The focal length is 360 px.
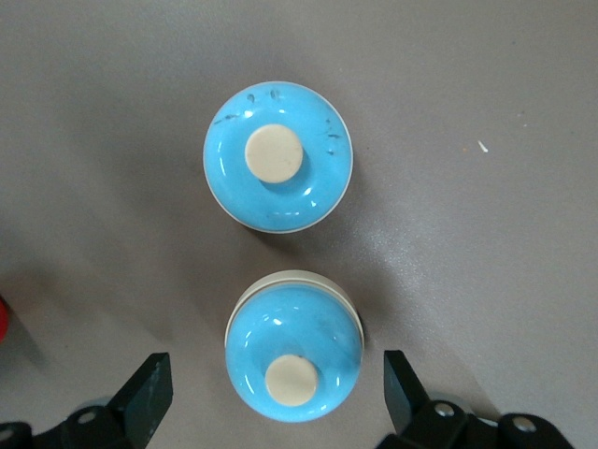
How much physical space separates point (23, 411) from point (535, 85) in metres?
0.29

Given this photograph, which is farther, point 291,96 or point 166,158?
point 166,158

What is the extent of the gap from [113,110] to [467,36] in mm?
160

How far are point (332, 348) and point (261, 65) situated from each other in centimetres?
12.3

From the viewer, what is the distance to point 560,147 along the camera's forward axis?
0.527 feet

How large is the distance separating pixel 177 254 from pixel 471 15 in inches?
6.65

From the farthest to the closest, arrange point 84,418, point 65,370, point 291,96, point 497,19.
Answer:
point 65,370
point 497,19
point 291,96
point 84,418

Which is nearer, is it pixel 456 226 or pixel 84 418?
pixel 84 418

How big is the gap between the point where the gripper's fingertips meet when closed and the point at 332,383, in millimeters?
33

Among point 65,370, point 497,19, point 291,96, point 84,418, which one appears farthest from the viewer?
point 65,370

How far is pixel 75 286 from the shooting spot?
0.563 feet

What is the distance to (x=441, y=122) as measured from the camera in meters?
0.16

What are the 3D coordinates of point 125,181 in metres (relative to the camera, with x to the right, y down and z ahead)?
(-0.081, -0.020, 0.166)

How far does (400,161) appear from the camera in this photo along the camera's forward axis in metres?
0.16

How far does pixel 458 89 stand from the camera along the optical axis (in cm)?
15.9

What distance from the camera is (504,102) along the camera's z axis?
15.9 cm

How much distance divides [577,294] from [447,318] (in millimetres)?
62

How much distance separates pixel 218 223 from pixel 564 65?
0.17m

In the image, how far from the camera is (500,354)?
17.1 centimetres

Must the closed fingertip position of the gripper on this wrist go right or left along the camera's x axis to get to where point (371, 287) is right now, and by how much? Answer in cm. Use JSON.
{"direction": "right", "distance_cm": 4.4}

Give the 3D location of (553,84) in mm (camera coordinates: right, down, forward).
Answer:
(111, -62, 158)

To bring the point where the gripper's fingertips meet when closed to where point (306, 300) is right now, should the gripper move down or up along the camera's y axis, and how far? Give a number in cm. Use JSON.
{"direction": "up", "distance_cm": 3.0}

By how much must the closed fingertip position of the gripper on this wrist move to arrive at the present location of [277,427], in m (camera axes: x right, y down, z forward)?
(-0.001, 0.040, 0.015)

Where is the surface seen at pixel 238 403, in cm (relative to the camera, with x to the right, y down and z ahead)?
(-3.1, 8.7, 17.7)

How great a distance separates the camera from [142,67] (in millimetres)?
160

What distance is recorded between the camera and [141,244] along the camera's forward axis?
0.17 meters
